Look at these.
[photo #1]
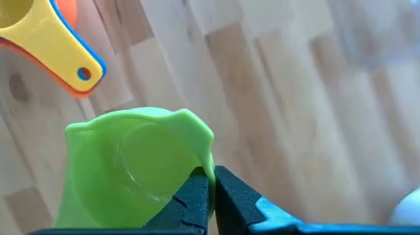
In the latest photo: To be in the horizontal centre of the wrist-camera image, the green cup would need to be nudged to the right.
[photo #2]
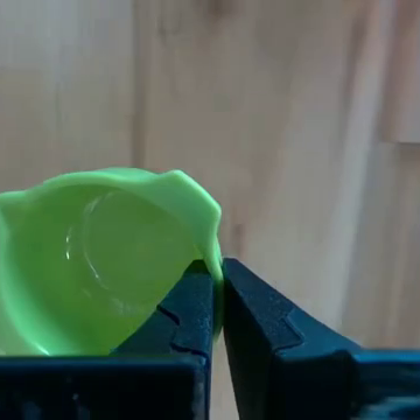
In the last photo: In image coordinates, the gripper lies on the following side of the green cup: right.
